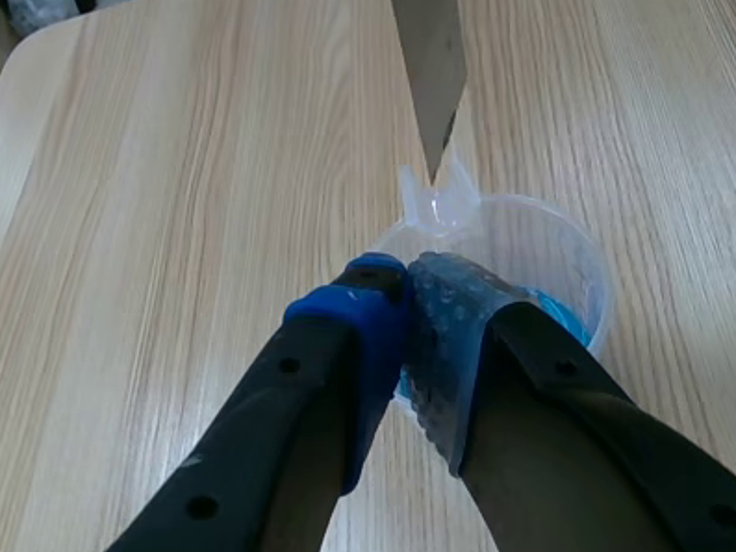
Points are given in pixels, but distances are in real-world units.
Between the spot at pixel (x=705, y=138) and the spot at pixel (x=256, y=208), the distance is 10 in.
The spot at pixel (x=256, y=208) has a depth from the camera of 17 in.
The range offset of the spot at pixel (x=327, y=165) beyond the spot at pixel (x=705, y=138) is 3 in.
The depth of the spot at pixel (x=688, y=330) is 13 in.
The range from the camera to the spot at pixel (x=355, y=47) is 20 in.
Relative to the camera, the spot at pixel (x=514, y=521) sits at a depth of 4 in.
